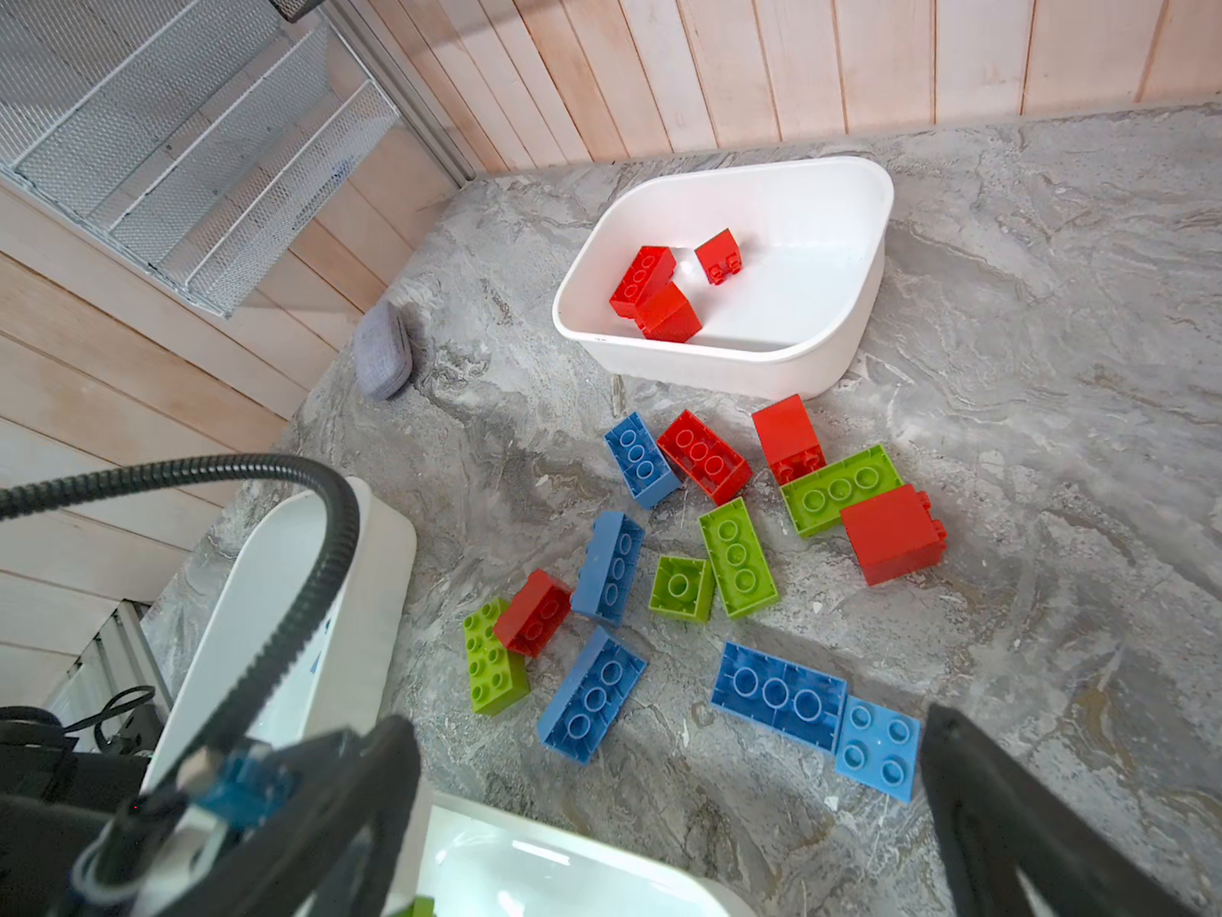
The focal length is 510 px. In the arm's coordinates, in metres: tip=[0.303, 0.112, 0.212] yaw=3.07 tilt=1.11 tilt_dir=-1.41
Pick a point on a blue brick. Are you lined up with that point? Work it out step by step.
Blue brick: pixel (765, 689)
Going straight down, the gripper lands at: (834, 786)
Offset right in the picture ≈ -0.023 m
Offset up in the picture ≈ 0.039 m
Picture right, in the arm's axes = (cos(yaw), sin(yaw)) = (cos(3.07), sin(3.07)) = (-0.997, 0.072)
Picture up, in the arm's axes = (-sin(yaw), cos(yaw)) = (-0.072, -0.997)
Move = offset right × picture right + offset up × picture up = -0.023 × (-0.997, 0.072) + 0.039 × (-0.072, -0.997) = (0.020, -0.041) m
Goal = tip + move = (0.303, 0.112) + (0.020, -0.041) = (0.323, 0.071) m
Length of the move = √(0.020² + (-0.041)²) = 0.046 m
Lined up (within 0.02 m)? 0.046 ≥ 0.02, so no
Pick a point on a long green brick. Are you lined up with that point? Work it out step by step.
Long green brick: pixel (857, 479)
Going straight down, the gripper lands at: (834, 786)
Offset right in the picture ≈ 0.043 m
Offset up in the picture ≈ 0.141 m
Picture right, in the arm's axes = (cos(yaw), sin(yaw)) = (cos(3.07), sin(3.07)) = (-0.997, 0.072)
Picture up, in the arm's axes = (-sin(yaw), cos(yaw)) = (-0.072, -0.997)
Move = offset right × picture right + offset up × picture up = 0.043 × (-0.997, 0.072) + 0.141 × (-0.072, -0.997) = (-0.053, -0.137) m
Goal = tip + move = (0.303, 0.112) + (-0.053, -0.137) = (0.250, -0.025) m
Length of the move = √((-0.053)² + (-0.137)²) = 0.147 m
Lined up (within 0.02 m)? 0.147 ≥ 0.02, so no
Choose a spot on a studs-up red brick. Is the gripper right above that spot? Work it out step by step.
Studs-up red brick: pixel (897, 539)
Going straight down, the gripper lands at: (834, 786)
Offset right in the picture ≈ 0.054 m
Offset up in the picture ≈ 0.096 m
Picture right, in the arm's axes = (cos(yaw), sin(yaw)) = (cos(3.07), sin(3.07)) = (-0.997, 0.072)
Picture up, in the arm's axes = (-sin(yaw), cos(yaw)) = (-0.072, -0.997)
Move = offset right × picture right + offset up × picture up = 0.054 × (-0.997, 0.072) + 0.096 × (-0.072, -0.997) = (-0.061, -0.092) m
Goal = tip + move = (0.303, 0.112) + (-0.061, -0.092) = (0.242, 0.020) m
Length of the move = √((-0.061)² + (-0.092)²) = 0.110 m
Lined up (within 0.02 m)? 0.110 ≥ 0.02, so no
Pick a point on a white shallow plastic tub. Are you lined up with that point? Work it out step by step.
White shallow plastic tub: pixel (806, 215)
Going straight down, the gripper lands at: (834, 786)
Offset right in the picture ≈ 0.052 m (as if seen from straight overhead; perspective puts the point's pixel left of the landing spot)
Offset up in the picture ≈ 0.348 m
Picture right, in the arm's axes = (cos(yaw), sin(yaw)) = (cos(3.07), sin(3.07)) = (-0.997, 0.072)
Picture up, in the arm's axes = (-sin(yaw), cos(yaw)) = (-0.072, -0.997)
Move = offset right × picture right + offset up × picture up = 0.052 × (-0.997, 0.072) + 0.348 × (-0.072, -0.997) = (-0.077, -0.343) m
Goal = tip + move = (0.303, 0.112) + (-0.077, -0.343) = (0.226, -0.231) m
Length of the move = √((-0.077)² + (-0.343)²) = 0.352 m
Lined up (within 0.02 m)? 0.352 ≥ 0.02, so no
